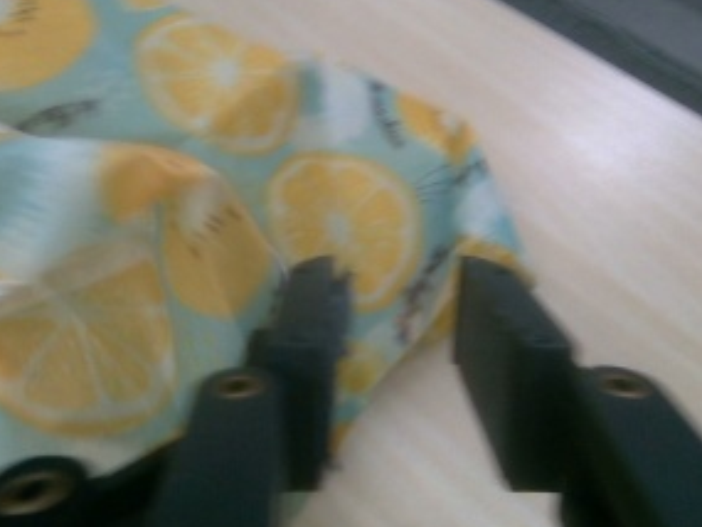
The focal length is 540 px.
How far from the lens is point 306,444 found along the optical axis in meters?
0.07

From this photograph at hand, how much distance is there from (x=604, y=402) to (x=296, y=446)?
0.04 meters

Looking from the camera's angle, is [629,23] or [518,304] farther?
[629,23]

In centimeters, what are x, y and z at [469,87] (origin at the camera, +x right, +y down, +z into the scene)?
(6.1, -9.1, 27.6)

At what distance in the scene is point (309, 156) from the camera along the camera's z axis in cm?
18.3

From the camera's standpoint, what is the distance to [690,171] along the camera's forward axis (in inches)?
10.12

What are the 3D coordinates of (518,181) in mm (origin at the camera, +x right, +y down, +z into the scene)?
(77, -38, 248)

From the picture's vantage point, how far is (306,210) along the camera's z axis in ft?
0.58

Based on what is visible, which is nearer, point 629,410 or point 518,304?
point 629,410

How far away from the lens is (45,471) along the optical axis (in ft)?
0.19

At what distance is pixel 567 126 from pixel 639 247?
0.233 feet

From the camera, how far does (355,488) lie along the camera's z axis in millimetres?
183

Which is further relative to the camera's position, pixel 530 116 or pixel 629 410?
pixel 530 116

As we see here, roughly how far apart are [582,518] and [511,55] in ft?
0.89

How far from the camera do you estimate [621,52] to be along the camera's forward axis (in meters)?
1.22

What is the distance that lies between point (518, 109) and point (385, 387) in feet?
0.52

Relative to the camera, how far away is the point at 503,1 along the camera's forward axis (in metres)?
1.28
